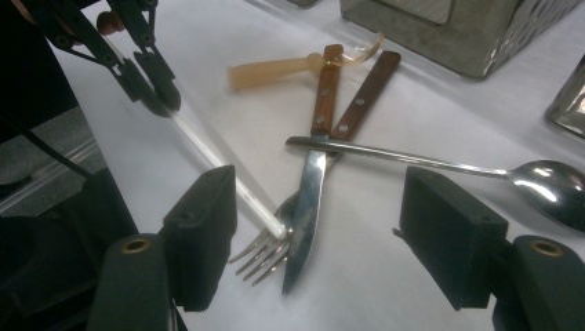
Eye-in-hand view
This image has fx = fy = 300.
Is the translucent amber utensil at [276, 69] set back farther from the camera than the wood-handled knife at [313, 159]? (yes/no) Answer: Yes
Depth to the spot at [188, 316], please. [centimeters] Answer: 16.2 cm
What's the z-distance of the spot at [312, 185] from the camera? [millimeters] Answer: 184 mm
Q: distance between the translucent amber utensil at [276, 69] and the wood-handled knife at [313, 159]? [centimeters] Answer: 9.2 cm
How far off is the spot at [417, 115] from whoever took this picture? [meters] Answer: 0.211 m
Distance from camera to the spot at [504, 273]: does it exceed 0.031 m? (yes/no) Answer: Yes
